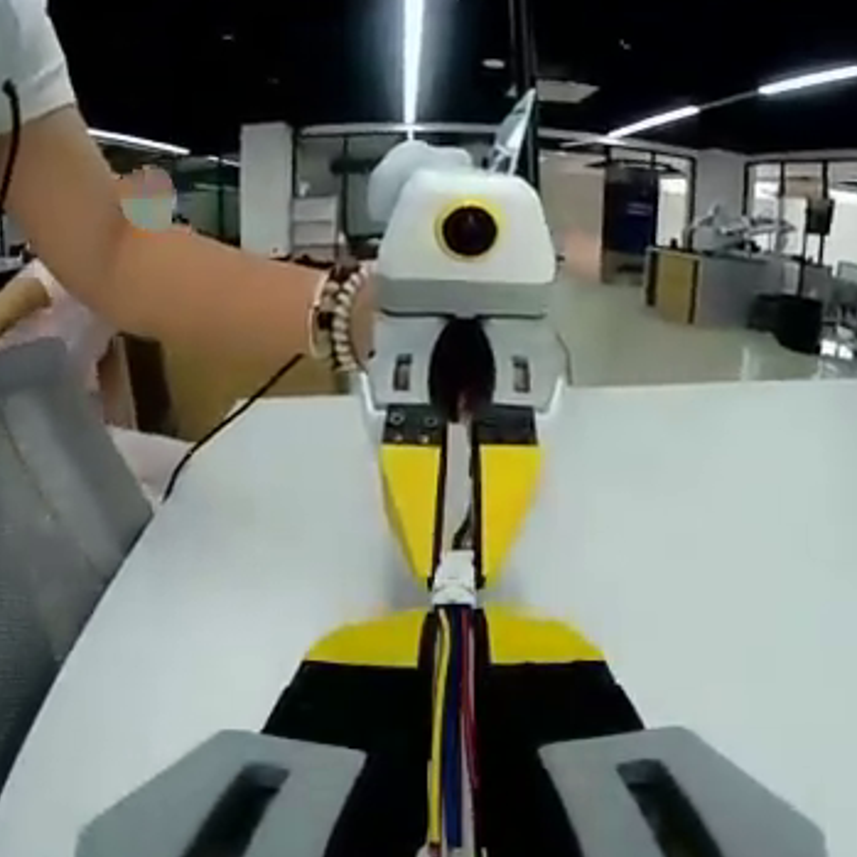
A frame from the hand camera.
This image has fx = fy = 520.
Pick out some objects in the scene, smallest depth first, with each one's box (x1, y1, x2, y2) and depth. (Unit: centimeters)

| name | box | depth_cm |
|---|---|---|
| black monitor | [805, 196, 835, 238] | 364.0 |
| wooden cabinet | [648, 248, 700, 324] | 461.4 |

